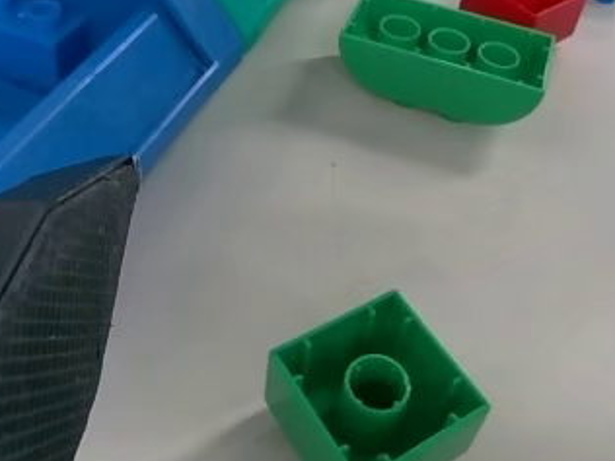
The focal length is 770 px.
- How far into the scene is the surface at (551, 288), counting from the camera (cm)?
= 19.6
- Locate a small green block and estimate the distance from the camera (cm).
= (376, 401), 15.7 cm
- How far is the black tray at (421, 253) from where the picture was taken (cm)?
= not visible
